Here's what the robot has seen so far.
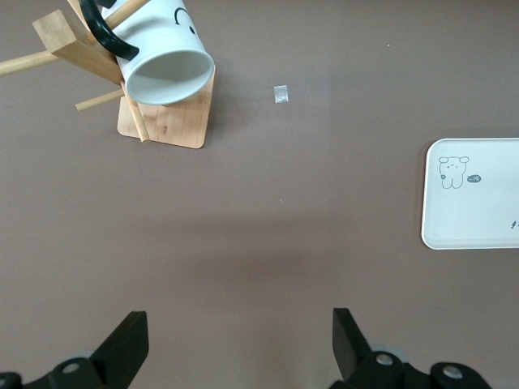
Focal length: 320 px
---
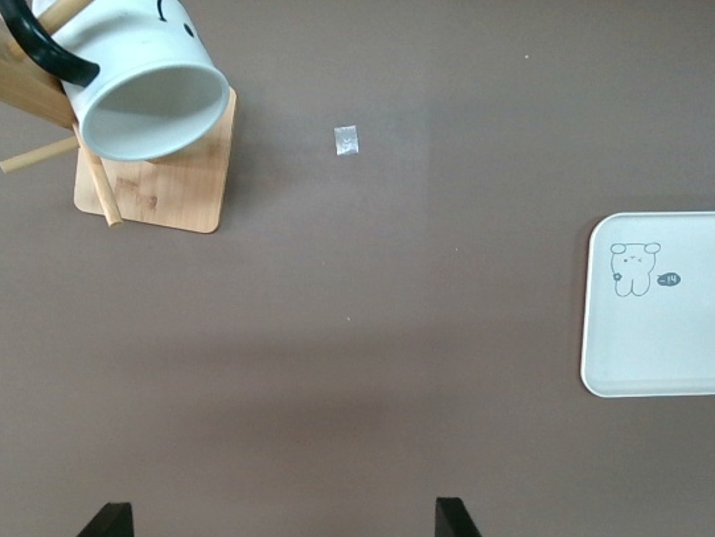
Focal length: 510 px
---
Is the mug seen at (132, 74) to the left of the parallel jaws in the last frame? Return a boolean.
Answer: true
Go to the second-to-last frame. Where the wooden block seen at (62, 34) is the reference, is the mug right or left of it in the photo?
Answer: right
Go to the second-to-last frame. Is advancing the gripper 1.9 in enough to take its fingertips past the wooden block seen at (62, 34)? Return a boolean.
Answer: false
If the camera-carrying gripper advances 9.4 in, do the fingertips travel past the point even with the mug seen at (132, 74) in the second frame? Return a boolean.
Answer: true
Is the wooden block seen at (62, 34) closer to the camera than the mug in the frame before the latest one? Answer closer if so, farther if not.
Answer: closer
